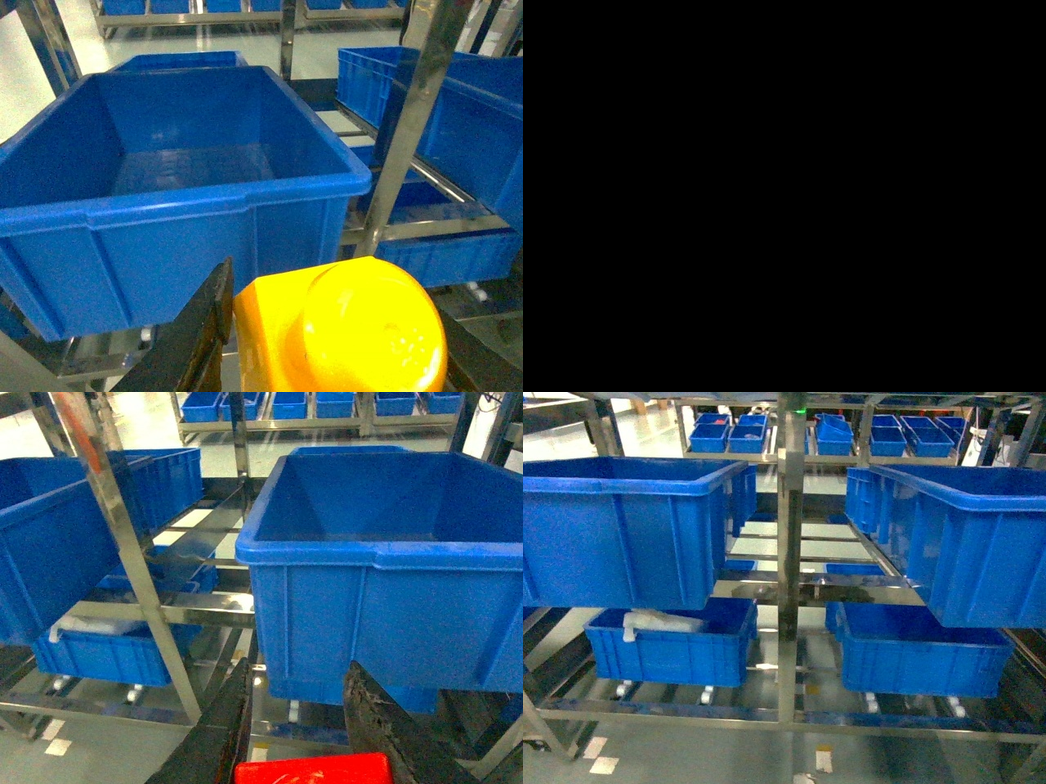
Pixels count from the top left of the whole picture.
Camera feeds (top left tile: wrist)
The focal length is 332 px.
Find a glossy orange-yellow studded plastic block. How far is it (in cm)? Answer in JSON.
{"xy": [348, 331], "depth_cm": 5.9}
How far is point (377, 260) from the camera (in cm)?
7.2
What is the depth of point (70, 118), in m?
0.488
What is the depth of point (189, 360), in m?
0.063
